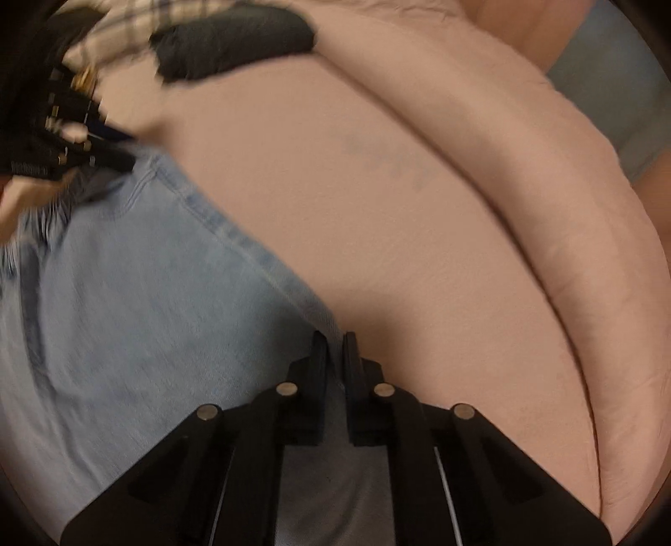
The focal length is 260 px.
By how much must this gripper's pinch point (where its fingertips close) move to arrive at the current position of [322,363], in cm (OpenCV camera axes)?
(-0.8, -0.1, -2.7)

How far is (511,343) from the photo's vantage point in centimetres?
15.2

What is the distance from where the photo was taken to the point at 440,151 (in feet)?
0.686

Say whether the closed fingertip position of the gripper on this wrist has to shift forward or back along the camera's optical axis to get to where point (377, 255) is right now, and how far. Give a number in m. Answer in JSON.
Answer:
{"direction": "forward", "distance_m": 0.034}

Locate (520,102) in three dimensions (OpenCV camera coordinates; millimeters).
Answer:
(219, -207, 197)

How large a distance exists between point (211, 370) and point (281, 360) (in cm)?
4.0

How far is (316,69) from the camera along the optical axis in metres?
0.275

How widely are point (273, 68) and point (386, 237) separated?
303 millimetres

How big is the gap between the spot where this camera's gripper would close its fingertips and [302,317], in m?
0.027

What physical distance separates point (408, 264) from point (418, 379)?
7.3 centimetres

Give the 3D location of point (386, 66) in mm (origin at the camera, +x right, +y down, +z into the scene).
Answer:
(51, -218, 201)

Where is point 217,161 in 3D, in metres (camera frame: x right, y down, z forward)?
(-0.097, -0.091, 0.176)

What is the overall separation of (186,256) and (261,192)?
68 millimetres

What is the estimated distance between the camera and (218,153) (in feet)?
0.588

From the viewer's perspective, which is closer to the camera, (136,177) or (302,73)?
(136,177)

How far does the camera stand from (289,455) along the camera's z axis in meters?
0.107

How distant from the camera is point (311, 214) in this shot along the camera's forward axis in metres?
0.168

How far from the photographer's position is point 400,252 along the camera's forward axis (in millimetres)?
167

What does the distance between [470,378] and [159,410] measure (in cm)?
18.6

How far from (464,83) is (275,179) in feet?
0.646

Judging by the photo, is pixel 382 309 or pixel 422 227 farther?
pixel 422 227

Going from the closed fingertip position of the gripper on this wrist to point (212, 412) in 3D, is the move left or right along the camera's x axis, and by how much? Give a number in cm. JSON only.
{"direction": "left", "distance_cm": 4.1}

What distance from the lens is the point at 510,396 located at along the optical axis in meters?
0.135

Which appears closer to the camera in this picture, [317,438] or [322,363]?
[317,438]

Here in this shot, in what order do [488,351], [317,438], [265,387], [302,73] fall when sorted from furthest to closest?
1. [302,73]
2. [488,351]
3. [265,387]
4. [317,438]

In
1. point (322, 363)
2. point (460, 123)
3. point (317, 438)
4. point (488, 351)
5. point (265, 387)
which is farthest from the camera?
point (460, 123)

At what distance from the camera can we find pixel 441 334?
5.82 inches
